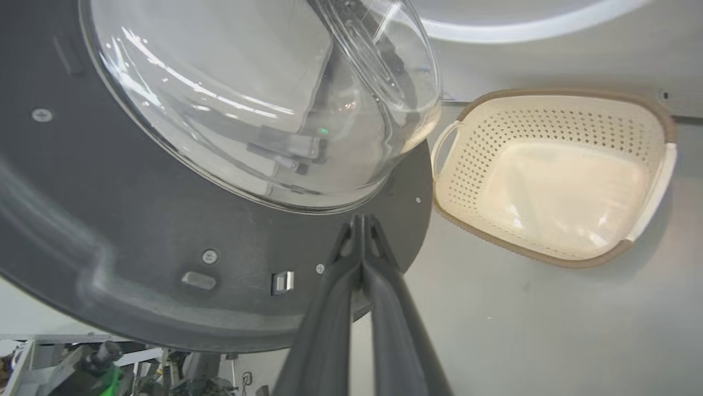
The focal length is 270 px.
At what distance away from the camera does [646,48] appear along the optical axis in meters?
0.297
